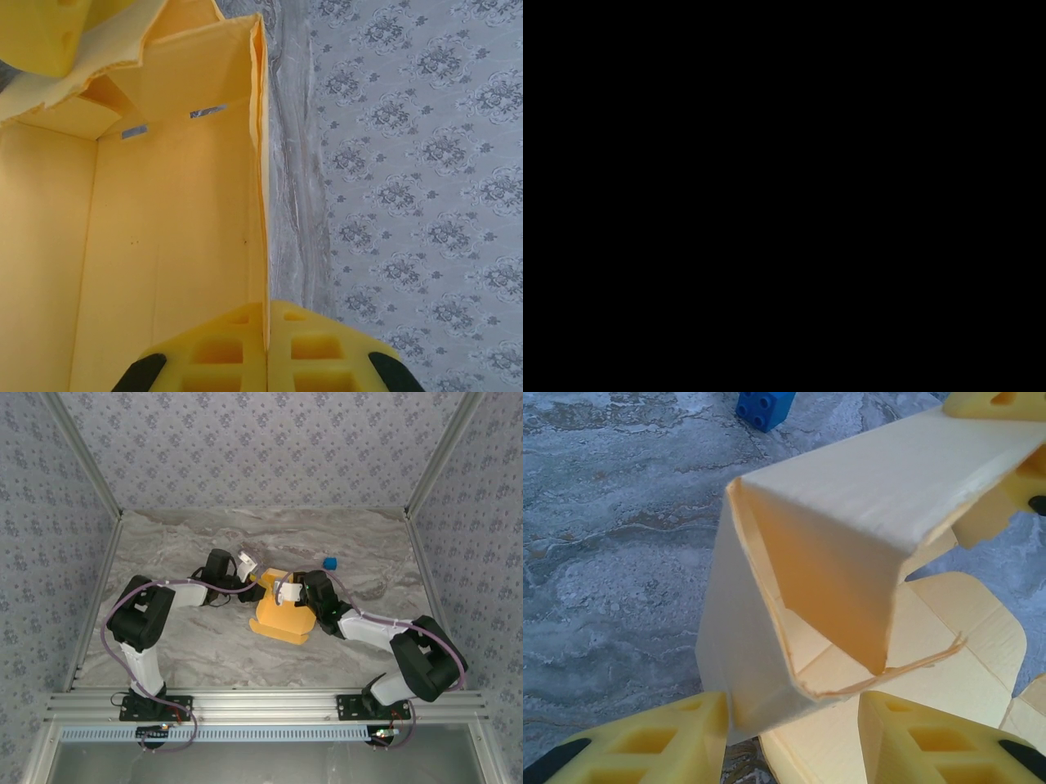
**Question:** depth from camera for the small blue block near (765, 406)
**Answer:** Seen from the camera, the small blue block near (765, 406) lies at a depth of 9.9 in.

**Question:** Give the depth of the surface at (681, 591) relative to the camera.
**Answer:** From the viewpoint of this photo, the surface at (681, 591) is 6.7 in away.

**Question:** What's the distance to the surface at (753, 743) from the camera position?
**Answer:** From where the picture was taken, the surface at (753, 743) is about 5.8 in away.

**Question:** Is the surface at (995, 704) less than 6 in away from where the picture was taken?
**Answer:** No

